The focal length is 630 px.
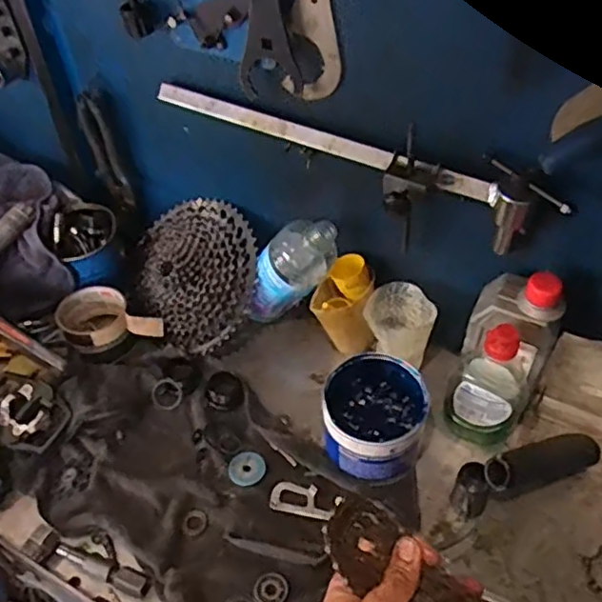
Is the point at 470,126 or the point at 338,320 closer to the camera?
the point at 470,126

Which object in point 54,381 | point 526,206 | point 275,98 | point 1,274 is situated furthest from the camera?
point 1,274

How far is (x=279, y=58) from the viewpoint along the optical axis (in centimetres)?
57.8

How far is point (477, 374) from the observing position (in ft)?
2.026

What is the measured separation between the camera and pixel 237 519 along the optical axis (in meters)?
0.608

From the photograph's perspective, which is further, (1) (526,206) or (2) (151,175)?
(2) (151,175)

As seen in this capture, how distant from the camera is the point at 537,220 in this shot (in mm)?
554

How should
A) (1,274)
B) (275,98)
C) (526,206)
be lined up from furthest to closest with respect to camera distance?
1. (1,274)
2. (275,98)
3. (526,206)

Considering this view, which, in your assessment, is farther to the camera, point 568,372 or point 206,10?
point 568,372

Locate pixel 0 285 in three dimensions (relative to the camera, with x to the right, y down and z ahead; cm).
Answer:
(-36.0, -1.9, 75.8)

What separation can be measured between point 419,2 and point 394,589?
0.450 m

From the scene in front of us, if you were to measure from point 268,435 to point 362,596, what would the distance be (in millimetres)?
251

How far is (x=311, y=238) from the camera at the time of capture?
2.211 ft

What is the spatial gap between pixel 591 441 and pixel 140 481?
45.8 centimetres

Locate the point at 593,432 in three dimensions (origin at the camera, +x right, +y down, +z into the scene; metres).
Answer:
(0.308, 0.139, 0.664)

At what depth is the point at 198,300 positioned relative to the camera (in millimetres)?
739

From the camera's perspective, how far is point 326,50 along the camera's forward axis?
1.860 feet

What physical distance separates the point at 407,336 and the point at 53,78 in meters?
0.532

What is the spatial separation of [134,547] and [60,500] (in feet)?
0.333

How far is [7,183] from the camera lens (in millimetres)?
866

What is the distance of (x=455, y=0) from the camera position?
50.7 cm

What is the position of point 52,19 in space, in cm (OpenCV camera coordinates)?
(-28.3, -32.1, 72.1)

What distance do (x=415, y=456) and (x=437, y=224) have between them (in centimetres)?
24.2
